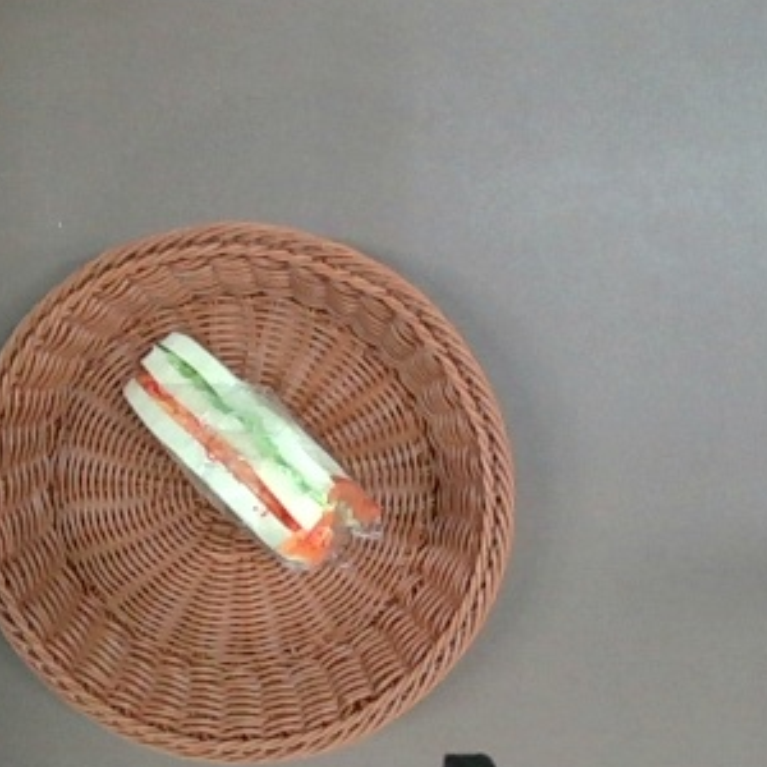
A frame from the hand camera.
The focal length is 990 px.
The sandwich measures 5.2 cm across.
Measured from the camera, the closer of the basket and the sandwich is the sandwich.
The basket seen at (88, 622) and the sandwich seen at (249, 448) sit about 17.3 cm from each other.
